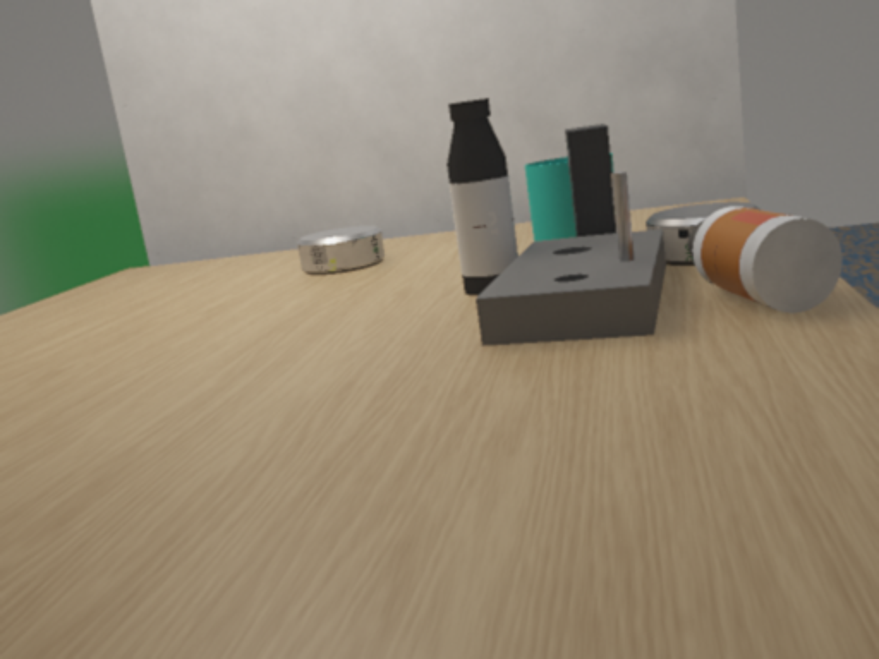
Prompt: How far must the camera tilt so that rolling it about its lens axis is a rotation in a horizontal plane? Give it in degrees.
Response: Roughly 76 deg.

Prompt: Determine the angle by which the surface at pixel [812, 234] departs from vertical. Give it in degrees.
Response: Roughly 0 deg.

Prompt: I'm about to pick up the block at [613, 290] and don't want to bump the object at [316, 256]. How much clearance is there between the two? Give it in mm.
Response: Roughly 221 millimeters.

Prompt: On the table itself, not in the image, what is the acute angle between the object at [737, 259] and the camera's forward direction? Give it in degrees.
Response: Roughly 6 deg.

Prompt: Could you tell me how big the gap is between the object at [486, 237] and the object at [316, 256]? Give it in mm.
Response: Roughly 193 millimeters.

